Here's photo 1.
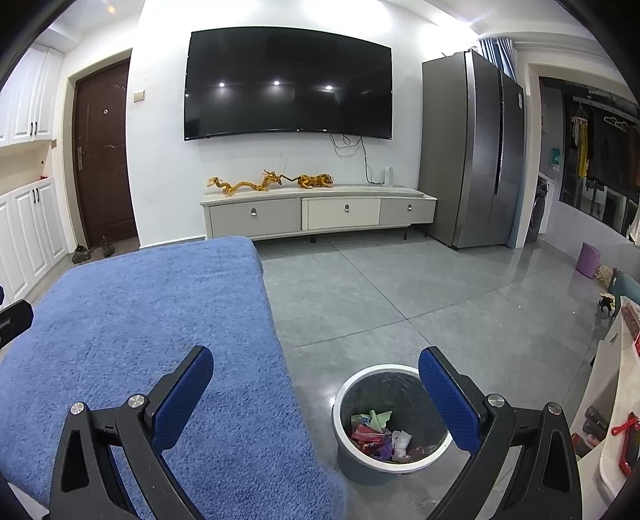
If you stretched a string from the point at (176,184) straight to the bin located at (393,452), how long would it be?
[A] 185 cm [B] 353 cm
[A]
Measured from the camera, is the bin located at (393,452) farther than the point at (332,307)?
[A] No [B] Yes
[A]
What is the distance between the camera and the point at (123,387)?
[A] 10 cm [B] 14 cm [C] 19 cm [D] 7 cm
[C]
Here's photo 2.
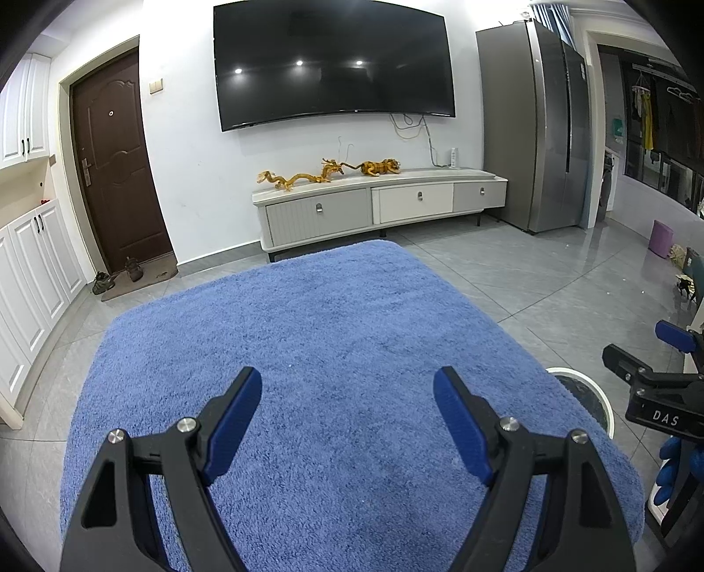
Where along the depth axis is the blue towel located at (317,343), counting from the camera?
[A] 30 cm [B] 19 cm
[A]
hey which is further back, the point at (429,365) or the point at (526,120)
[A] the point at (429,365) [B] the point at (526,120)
[B]
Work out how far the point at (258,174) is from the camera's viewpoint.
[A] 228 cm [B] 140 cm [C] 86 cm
[B]
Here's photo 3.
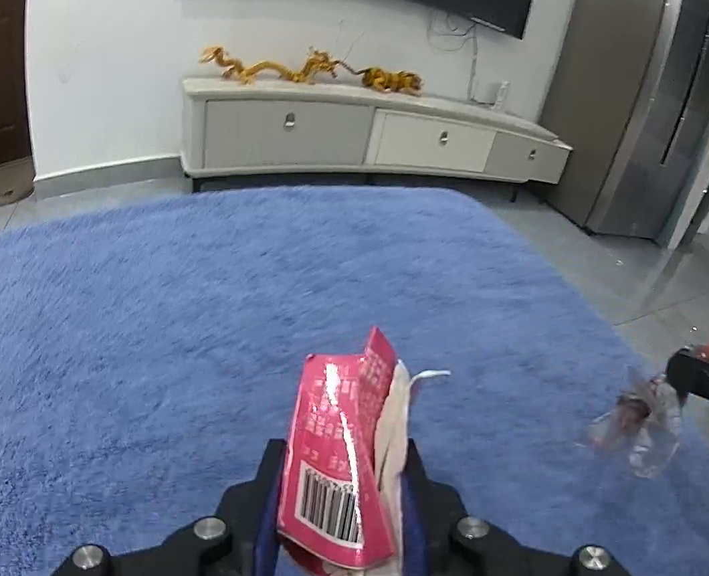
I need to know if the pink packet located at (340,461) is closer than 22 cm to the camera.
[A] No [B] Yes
[B]
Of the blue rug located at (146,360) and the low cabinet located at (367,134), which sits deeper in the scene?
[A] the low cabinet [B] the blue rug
[A]
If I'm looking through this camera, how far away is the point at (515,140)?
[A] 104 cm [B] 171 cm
[B]
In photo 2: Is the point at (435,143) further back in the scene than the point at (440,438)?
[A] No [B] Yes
[B]
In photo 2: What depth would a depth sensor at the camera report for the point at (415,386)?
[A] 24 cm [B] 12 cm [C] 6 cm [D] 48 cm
[A]
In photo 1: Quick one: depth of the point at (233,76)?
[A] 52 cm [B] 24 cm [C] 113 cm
[C]
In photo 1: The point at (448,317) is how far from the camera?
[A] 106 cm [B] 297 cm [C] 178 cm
[A]
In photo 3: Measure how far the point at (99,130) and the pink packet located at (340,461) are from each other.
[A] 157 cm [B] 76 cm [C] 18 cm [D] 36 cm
[A]
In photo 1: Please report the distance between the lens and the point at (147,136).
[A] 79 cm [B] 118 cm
[B]
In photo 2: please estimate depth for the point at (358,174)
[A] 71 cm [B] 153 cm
[B]
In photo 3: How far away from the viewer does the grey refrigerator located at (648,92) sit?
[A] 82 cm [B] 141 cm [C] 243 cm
[B]
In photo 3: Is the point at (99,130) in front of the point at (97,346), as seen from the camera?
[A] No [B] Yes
[A]
